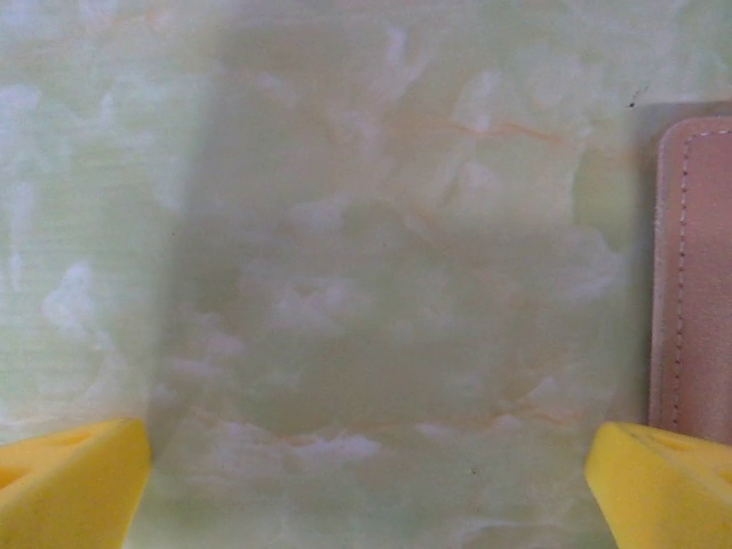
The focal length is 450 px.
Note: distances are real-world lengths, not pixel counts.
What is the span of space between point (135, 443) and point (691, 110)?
0.419 ft

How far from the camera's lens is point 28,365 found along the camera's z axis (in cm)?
9.5

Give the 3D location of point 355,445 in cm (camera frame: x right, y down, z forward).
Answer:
(-0.2, 3.6, 9.4)

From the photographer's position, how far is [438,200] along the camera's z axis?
9.0 centimetres

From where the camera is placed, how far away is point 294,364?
9.3 cm

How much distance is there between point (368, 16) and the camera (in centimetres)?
8.8

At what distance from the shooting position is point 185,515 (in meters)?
0.096

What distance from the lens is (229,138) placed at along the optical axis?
9.0 centimetres

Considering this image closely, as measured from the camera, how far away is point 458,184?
89mm

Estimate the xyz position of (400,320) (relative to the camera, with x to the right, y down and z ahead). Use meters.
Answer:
(0.007, 0.009, 0.092)

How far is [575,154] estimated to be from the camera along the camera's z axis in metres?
0.088

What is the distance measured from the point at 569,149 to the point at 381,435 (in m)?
0.069

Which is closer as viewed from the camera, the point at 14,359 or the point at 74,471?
the point at 74,471

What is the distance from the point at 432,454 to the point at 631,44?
0.091 metres

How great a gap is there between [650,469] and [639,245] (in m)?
0.042

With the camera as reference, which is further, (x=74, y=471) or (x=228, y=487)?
(x=228, y=487)

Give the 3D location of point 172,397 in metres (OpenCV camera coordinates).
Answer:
(-0.041, 0.026, 0.095)

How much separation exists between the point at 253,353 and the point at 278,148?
42 millimetres

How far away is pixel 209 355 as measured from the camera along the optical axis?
0.307 feet
